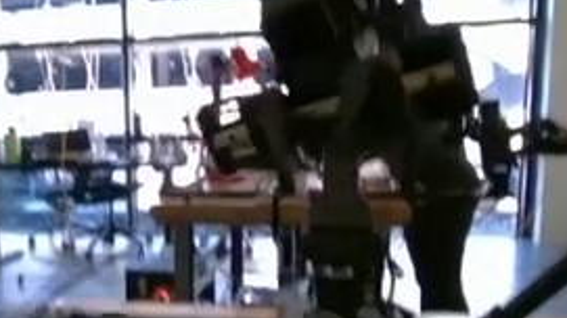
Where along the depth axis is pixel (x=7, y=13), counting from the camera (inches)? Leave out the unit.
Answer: 176.0
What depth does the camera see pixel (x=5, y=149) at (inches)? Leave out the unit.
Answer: 163.5
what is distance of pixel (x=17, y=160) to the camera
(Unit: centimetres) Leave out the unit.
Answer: 409.1
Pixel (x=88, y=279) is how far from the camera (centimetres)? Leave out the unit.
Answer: 401.7
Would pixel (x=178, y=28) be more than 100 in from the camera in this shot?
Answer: yes
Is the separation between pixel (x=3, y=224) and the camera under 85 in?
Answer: no
